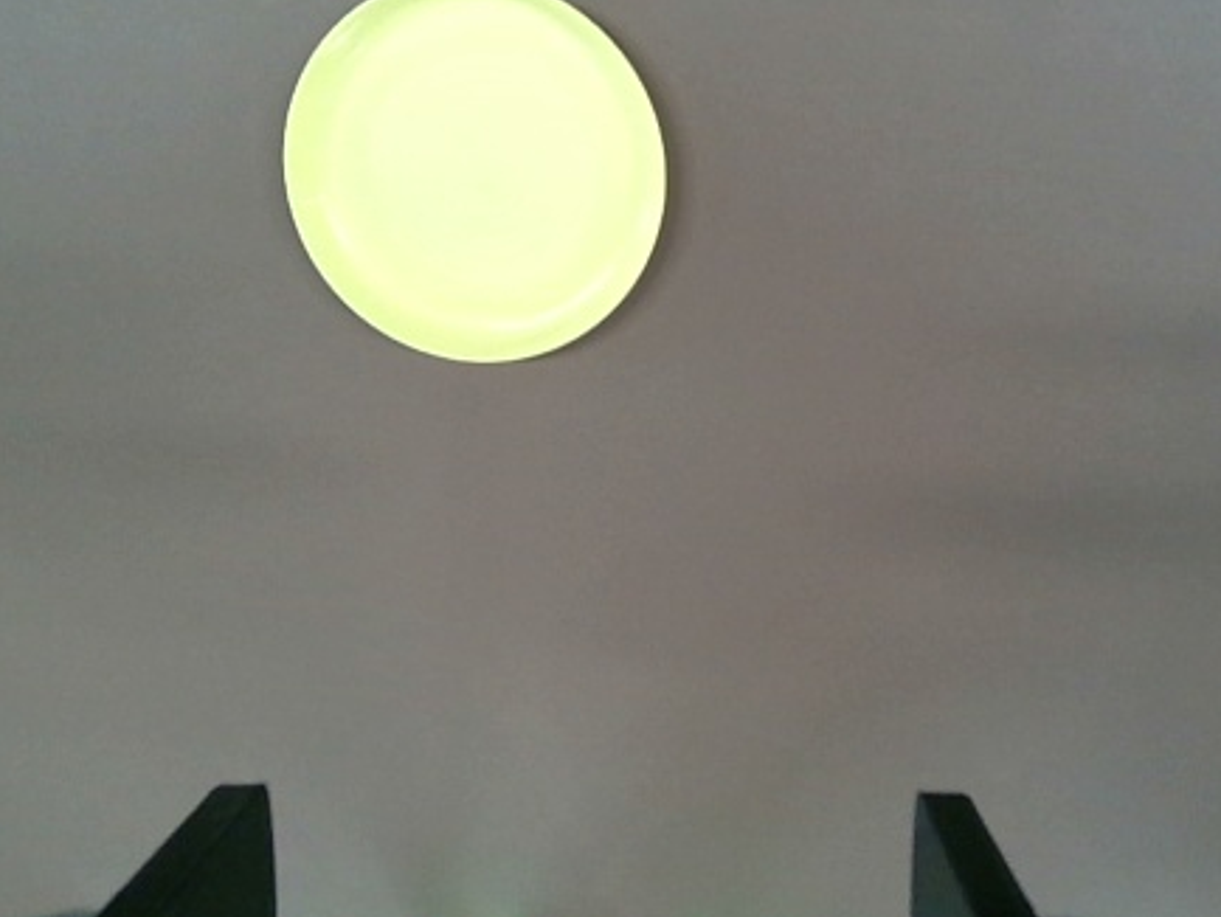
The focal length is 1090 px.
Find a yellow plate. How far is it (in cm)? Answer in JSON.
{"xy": [474, 144], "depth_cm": 53.7}
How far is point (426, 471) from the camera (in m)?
0.600
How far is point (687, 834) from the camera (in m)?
0.676
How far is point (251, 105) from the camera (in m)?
0.538
